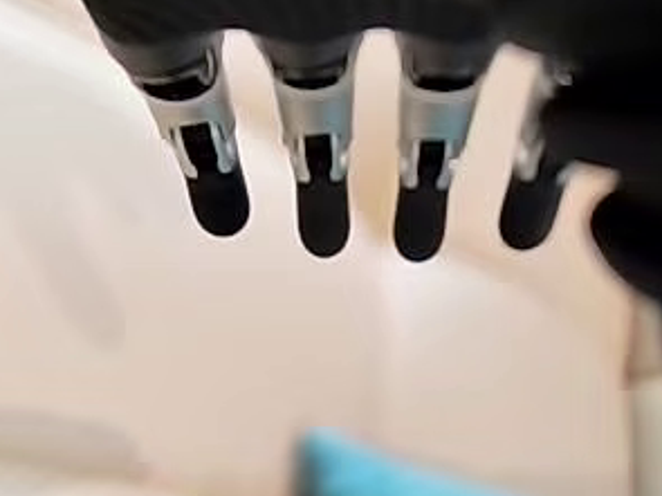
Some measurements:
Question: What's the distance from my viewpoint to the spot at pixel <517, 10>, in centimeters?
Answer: It's about 7.0 cm away.

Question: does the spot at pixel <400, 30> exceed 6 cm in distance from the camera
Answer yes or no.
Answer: Yes.

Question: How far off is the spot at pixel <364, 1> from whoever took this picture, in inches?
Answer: Its depth is about 3.5 in.

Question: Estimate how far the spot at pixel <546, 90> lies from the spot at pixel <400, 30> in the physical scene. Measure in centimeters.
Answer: Close to 2.7 cm.

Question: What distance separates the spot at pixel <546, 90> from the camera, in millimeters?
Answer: Depth: 73 mm.

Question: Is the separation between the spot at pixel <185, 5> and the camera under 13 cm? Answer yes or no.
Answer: Yes.

